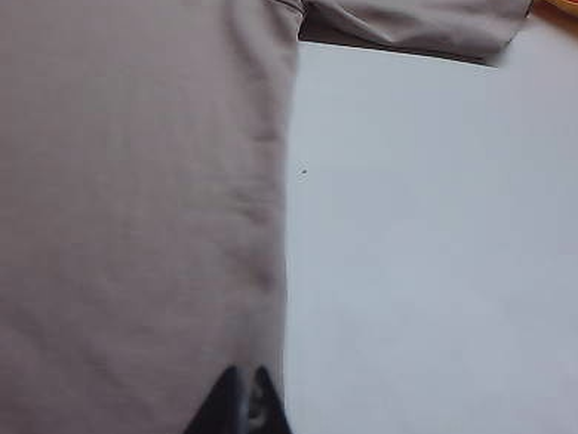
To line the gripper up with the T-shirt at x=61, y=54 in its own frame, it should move 5.5 inches to the left and 3.6 inches down.
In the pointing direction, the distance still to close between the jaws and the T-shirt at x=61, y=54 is 11.5 inches.
